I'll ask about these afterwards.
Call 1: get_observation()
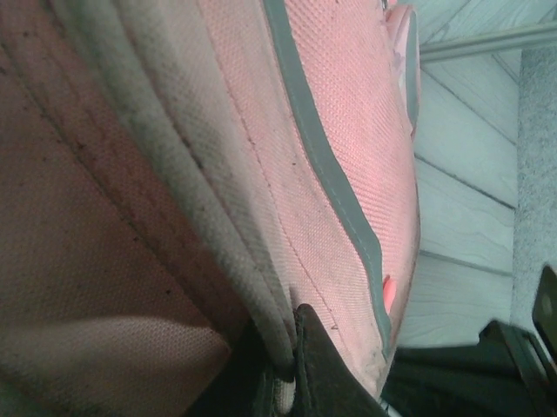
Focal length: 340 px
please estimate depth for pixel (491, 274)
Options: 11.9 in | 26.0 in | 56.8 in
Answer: 26.0 in
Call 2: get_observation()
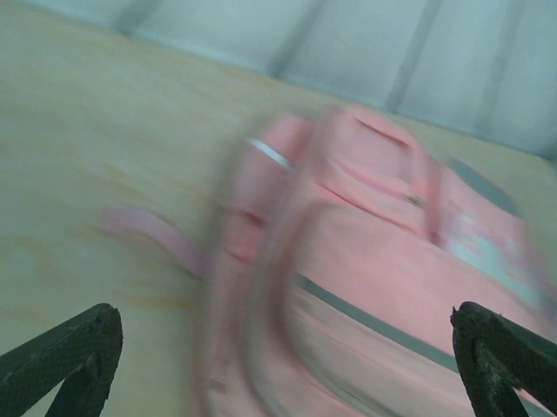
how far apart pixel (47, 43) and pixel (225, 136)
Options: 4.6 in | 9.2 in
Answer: 9.2 in
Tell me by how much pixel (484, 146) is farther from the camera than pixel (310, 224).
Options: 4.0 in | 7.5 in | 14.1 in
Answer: 14.1 in
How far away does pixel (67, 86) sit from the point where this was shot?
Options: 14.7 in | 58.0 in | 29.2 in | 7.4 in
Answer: 14.7 in
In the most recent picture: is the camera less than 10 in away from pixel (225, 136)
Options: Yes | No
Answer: No
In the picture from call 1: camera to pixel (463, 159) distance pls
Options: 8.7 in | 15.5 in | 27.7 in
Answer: 27.7 in
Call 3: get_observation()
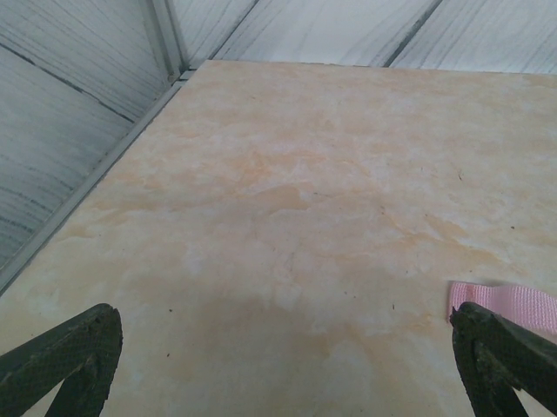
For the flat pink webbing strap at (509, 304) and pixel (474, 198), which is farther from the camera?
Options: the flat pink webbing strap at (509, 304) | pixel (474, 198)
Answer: pixel (474, 198)
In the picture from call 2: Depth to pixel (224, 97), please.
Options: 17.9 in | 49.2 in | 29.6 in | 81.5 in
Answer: 17.9 in
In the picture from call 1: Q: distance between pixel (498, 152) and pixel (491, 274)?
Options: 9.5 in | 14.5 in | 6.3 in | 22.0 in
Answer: 9.5 in
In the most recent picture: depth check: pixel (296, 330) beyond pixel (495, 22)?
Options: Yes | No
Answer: No
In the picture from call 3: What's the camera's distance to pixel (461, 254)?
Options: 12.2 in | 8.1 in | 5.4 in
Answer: 8.1 in
